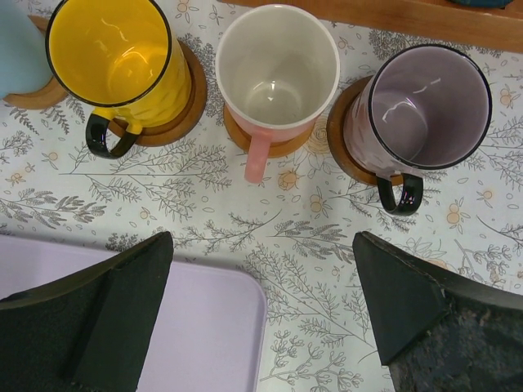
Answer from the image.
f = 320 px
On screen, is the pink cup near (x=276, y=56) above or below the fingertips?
Above
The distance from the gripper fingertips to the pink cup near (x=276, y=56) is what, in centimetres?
17.6 centimetres
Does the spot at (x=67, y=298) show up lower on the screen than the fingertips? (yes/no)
Yes
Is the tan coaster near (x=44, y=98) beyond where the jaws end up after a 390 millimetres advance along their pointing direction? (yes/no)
No
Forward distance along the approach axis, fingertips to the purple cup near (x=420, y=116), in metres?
0.172 metres
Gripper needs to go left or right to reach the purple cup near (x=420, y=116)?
Right
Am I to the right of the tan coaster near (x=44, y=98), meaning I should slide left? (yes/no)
Yes
